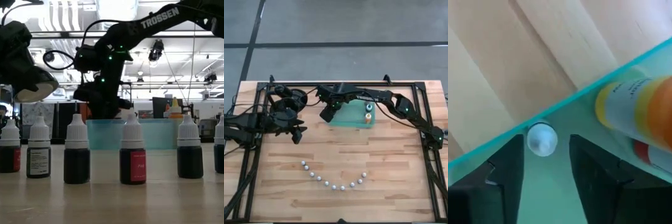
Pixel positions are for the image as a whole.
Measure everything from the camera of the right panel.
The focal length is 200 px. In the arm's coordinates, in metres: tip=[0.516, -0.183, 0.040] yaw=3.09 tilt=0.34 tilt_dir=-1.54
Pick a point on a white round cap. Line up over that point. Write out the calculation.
White round cap: pixel (542, 139)
Going straight down, the gripper lands at: (552, 146)
Gap right in the image ~ -0.005 m
Gap up in the image ~ 0.004 m
Image right, in the arm's axes = (cos(yaw), sin(yaw)) = (cos(3.09), sin(3.09)) = (-0.999, 0.052)
Image up, in the arm's axes = (-sin(yaw), cos(yaw)) = (-0.052, -0.999)
Move = gap right * image right + gap up * image up = -0.005 * (-0.999, 0.052) + 0.004 * (-0.052, -0.999) = (0.005, -0.004) m
Target = tip + move = (0.516, -0.183) + (0.005, -0.004) = (0.521, -0.187) m
Distance to move = sqrt(0.005**2 + (-0.004)**2) = 0.006 m
Lined up already (within 0.02 m)? 0.006 < 0.02, so yes
